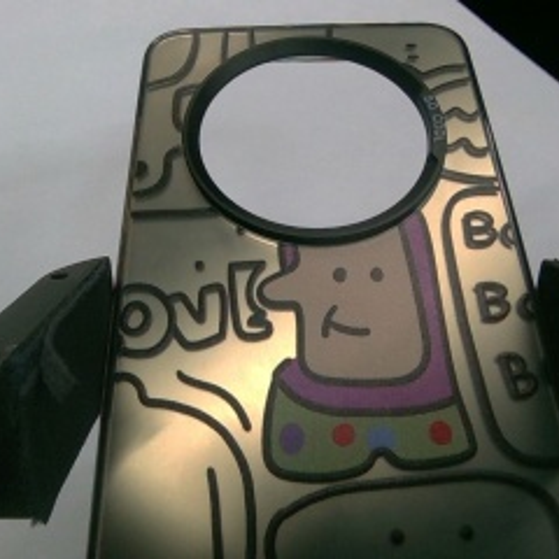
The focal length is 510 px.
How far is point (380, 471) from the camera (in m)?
0.075
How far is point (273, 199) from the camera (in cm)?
22.2
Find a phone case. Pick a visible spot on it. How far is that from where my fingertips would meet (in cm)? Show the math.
Where the fingertips would meet: pixel (315, 288), depth ≈ 11.2 cm
Phone case: pixel (334, 425), depth ≈ 7.9 cm
Forward = object depth − fingertip depth = 7.9 − 11.2 = -3.3 cm
Right of the fingertips ≈ 0.0 cm
Down from the fingertips ≈ 2.1 cm
Straight-line distance = √(forward² + right² + down²) = √((-3.3)² + 0.0² + 2.1²) = 3.9 cm
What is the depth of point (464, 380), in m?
0.081
